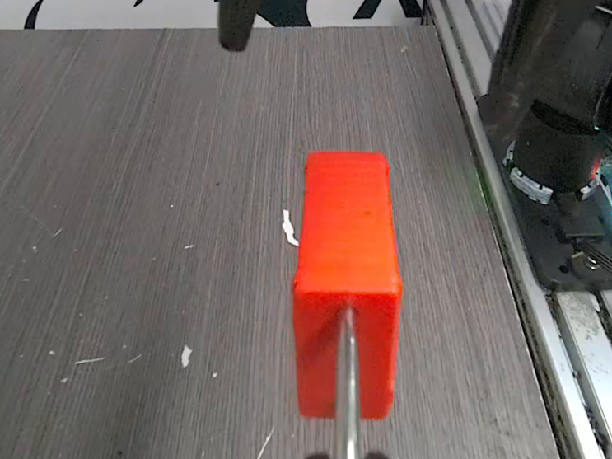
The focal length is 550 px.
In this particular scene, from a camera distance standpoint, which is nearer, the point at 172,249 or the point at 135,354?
the point at 135,354

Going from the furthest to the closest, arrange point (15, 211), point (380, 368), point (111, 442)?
point (15, 211)
point (111, 442)
point (380, 368)

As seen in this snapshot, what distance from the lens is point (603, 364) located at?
0.330 meters

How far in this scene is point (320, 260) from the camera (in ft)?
0.353

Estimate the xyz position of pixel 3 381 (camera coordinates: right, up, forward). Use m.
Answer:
(-0.174, -0.080, 0.344)

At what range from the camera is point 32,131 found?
498 millimetres

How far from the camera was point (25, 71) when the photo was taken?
56.2 cm

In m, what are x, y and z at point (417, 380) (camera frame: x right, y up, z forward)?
(0.068, -0.082, 0.332)

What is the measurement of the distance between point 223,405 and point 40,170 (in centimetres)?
25.8

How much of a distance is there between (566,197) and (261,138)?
25.0 centimetres

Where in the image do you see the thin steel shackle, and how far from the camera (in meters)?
(348, 387), 0.097 meters

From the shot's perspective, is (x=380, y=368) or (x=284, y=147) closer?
(x=380, y=368)

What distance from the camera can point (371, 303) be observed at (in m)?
0.103

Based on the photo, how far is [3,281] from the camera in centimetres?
39.2

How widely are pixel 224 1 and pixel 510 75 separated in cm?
7.1

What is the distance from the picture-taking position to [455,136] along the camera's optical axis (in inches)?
18.55

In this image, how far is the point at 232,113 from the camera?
0.504 meters

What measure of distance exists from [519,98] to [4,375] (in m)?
0.333
